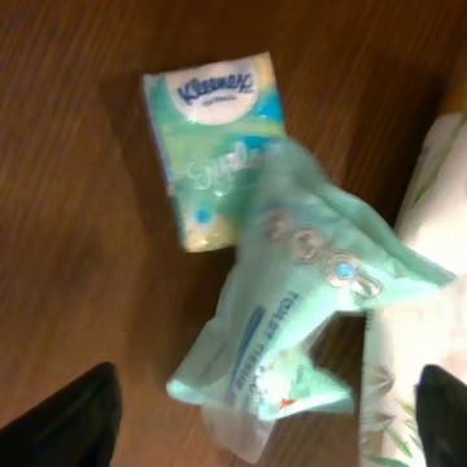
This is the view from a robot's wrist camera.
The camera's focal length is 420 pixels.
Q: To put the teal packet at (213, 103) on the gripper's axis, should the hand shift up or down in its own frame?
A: up
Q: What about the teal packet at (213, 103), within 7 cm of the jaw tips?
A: no
